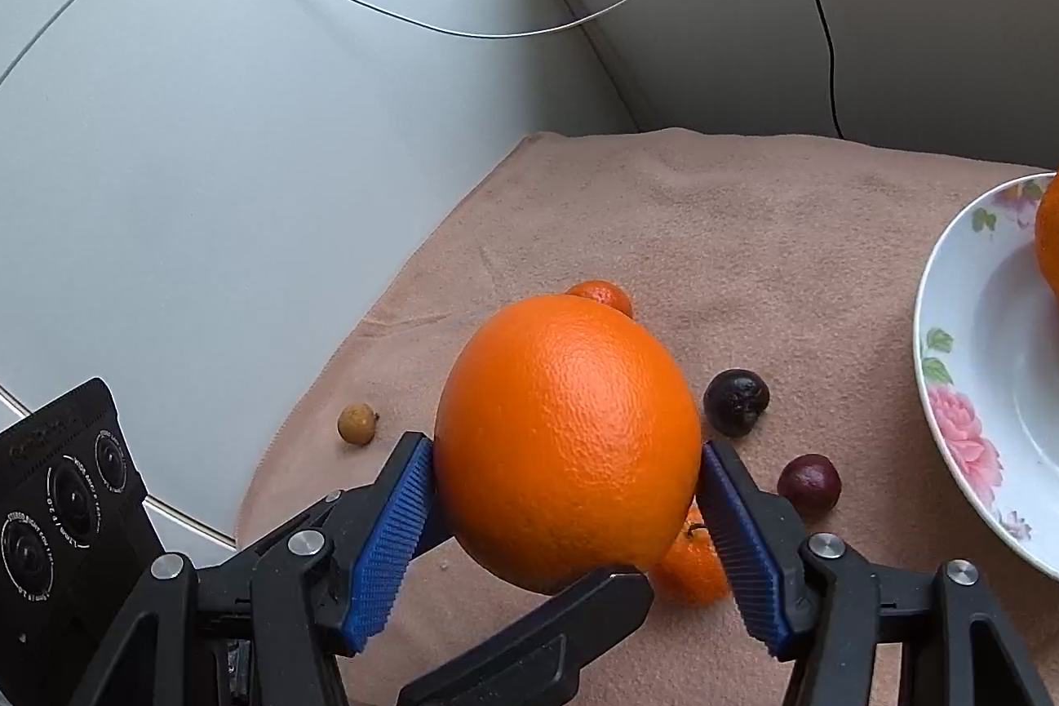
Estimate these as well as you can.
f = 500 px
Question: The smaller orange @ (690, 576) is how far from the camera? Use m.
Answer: 0.143 m

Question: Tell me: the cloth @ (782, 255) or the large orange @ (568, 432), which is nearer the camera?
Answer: the large orange

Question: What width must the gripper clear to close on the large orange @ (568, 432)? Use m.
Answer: 0.057 m

